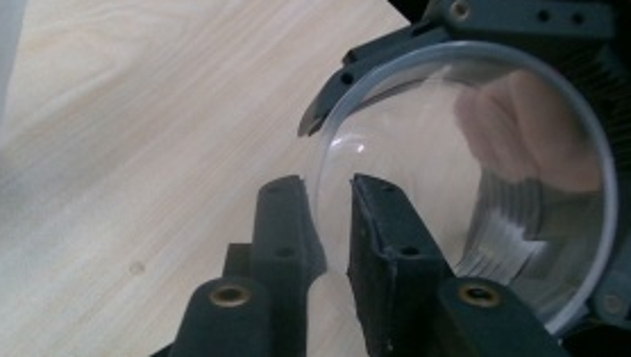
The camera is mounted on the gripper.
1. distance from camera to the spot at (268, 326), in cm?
Somewhere near 6.6 cm.
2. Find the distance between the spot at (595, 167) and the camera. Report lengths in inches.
Roughly 4.8 in.
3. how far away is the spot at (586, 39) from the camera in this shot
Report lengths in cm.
About 11.7 cm.
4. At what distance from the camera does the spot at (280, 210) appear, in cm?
The depth is 9.6 cm.
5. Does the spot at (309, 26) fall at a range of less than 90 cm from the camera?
yes
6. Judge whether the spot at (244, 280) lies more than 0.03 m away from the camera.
yes
